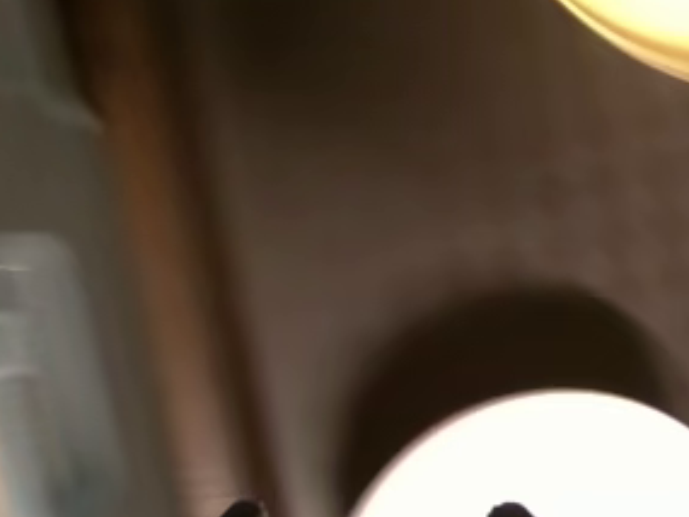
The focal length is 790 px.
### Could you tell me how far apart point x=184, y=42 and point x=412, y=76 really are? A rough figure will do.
As the crow flies, point x=184, y=42 to point x=412, y=76 is 3 inches.

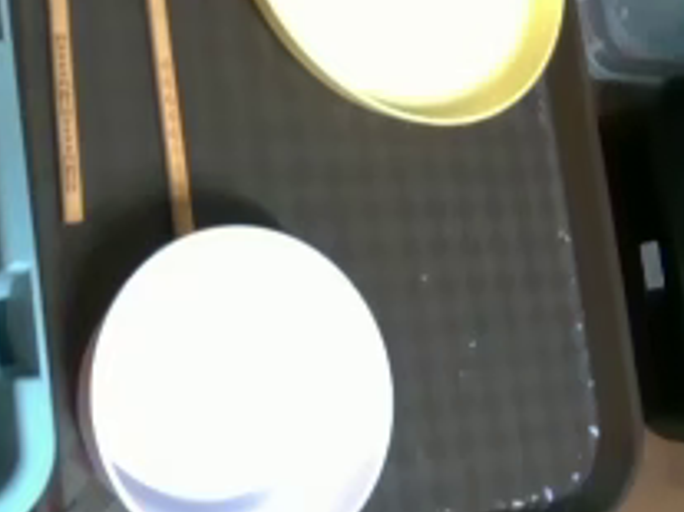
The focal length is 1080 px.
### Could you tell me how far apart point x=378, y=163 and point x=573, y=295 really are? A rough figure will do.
As the crow flies, point x=378, y=163 to point x=573, y=295 is 5 inches.

